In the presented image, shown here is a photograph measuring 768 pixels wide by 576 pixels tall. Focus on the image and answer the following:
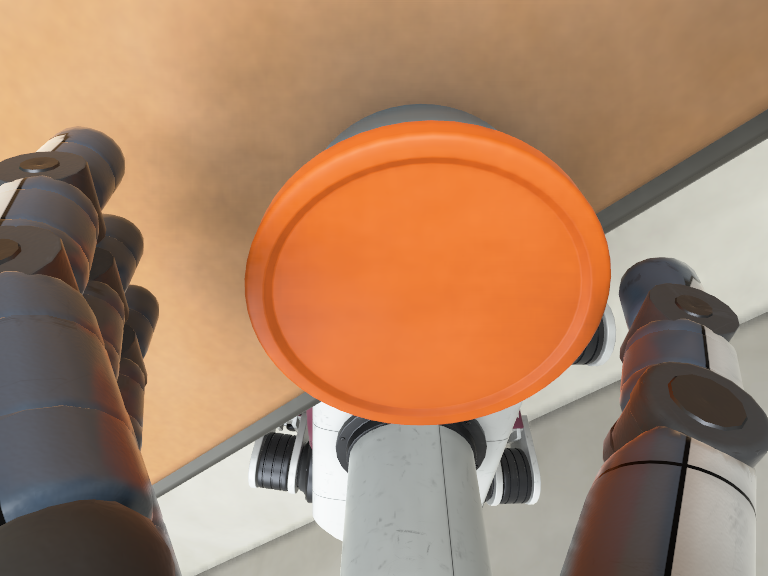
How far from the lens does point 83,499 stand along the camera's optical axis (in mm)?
44

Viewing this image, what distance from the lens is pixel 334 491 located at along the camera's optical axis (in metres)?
0.708

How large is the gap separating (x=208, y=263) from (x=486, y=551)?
1.495 feet

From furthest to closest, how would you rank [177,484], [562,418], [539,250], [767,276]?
[562,418] > [767,276] > [177,484] > [539,250]

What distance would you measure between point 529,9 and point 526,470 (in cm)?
80.2

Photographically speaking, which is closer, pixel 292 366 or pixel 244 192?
pixel 292 366

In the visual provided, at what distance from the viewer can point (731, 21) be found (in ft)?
0.435

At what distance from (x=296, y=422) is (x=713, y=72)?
78.3cm

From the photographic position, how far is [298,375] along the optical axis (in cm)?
14.1

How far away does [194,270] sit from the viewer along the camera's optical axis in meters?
0.184

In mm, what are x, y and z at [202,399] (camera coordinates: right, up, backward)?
(-85, -52, -227)

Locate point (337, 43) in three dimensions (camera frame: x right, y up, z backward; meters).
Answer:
(-0.013, 0.069, -0.137)

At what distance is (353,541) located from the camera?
495 mm

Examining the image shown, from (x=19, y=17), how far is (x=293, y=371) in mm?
124

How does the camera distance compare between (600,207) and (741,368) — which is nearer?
(600,207)

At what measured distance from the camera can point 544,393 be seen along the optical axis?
1.395 metres

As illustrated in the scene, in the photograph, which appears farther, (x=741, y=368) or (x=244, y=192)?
(x=741, y=368)

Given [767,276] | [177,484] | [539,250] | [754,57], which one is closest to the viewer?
[539,250]

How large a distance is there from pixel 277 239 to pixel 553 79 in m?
0.094

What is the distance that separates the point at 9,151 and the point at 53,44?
1.63 inches

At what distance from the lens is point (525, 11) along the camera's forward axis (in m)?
0.132

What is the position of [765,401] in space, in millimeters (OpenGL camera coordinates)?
(854, -254, -1084)

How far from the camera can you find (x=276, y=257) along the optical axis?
11.9 centimetres
